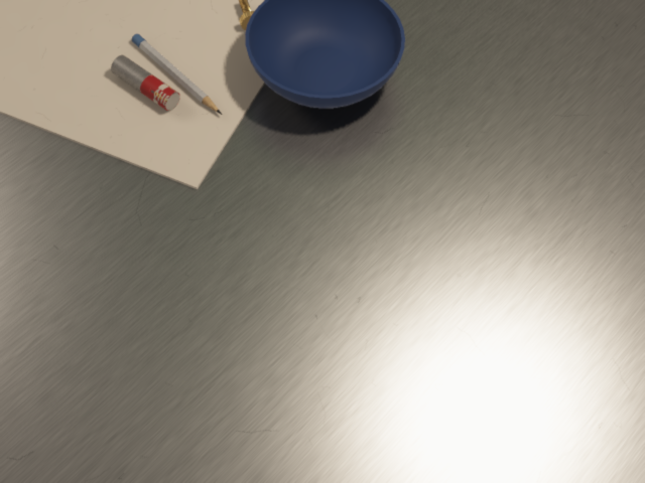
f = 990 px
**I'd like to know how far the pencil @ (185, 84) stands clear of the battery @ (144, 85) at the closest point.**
About 0.011 m.

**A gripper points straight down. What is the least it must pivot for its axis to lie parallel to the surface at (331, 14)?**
About 41°.

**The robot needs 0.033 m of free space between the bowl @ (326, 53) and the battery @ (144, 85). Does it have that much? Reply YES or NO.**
YES.

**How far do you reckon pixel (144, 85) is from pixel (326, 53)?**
About 0.161 m.

